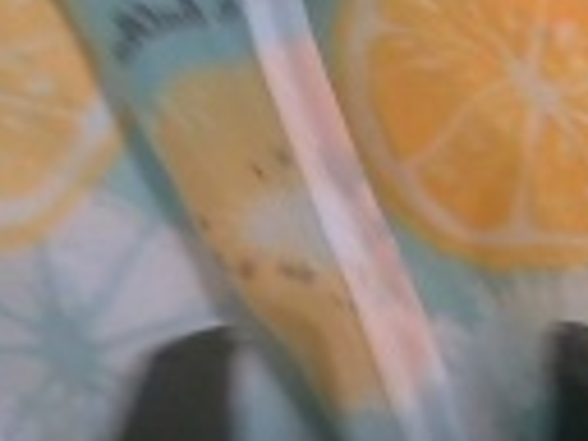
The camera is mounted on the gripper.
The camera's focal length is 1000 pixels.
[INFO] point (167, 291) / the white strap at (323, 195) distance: 1.9 centimetres.
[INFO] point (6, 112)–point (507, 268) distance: 5.7 centimetres.
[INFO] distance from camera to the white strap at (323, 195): 10.2 centimetres.
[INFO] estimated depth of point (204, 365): 9.1 centimetres.
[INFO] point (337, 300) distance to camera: 9.5 centimetres.
